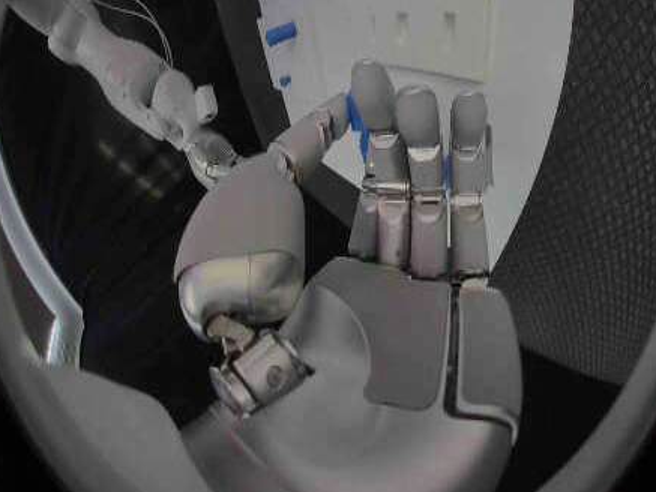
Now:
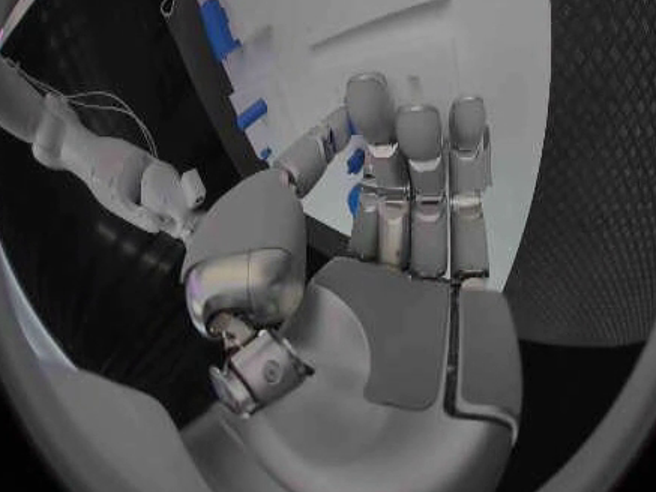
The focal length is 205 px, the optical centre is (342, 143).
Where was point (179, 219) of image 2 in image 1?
[187, 131]
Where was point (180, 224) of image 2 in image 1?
[187, 136]
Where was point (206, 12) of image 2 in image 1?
out of view
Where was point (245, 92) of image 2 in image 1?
[274, 14]
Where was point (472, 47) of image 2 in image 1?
[505, 0]
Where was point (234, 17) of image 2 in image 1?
out of view
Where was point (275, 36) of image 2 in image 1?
out of view
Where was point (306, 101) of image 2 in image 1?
[338, 28]
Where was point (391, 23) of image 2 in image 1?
out of view
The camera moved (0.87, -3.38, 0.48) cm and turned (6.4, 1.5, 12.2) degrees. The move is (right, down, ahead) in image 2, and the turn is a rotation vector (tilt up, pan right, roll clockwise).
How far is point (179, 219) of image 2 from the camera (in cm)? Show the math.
Match in image 1: (187, 131)
Lens distortion: too large to triangulate
Estimated depth ≈ 28.5 cm
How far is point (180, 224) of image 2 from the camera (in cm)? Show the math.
Match in image 1: (187, 136)
Lens distortion: too large to triangulate
Estimated depth ≈ 29.0 cm
